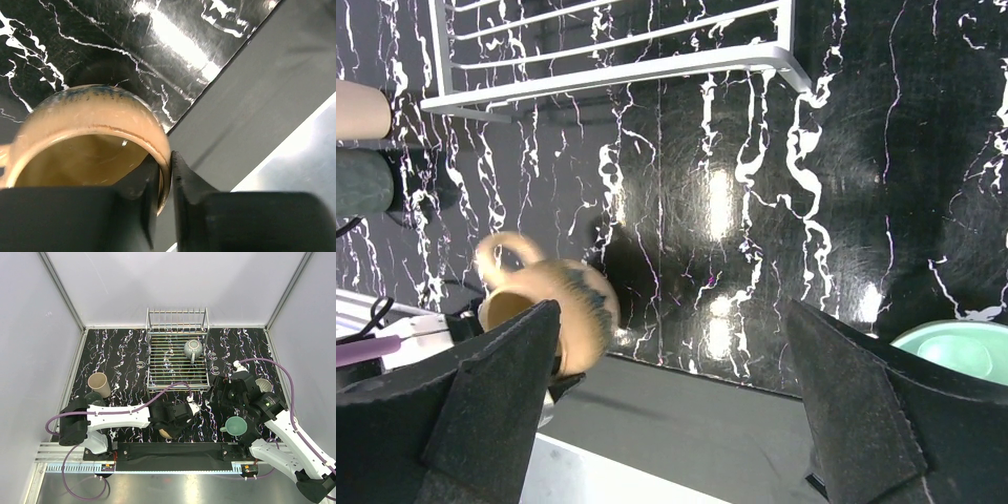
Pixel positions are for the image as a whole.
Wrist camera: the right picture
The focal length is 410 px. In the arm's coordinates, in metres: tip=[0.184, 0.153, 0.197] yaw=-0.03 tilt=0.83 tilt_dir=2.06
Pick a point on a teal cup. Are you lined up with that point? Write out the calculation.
Teal cup: at (955, 352)
Going straight down, the gripper lands at: (791, 244)
Gap right in the image ≈ 0.111 m
Gap up in the image ≈ -0.064 m
Image right, in the arm's axes = (cos(yaw), sin(yaw)) = (cos(-0.03), sin(-0.03)) = (1.000, -0.030)
Image up, in the arm's axes = (-sin(yaw), cos(yaw)) = (0.030, 1.000)
Move = gap right × image right + gap up × image up = 0.111 × (1.000, -0.030) + (-0.064) × (0.030, 1.000) = (0.109, -0.067) m
New position = tip + move = (0.184, 0.153) + (0.109, -0.067) = (0.293, 0.086) m
Distance to move = √(0.109² + (-0.067)²) = 0.128 m
Lined up (within 0.02 m)? 0.128 ≥ 0.02, so no
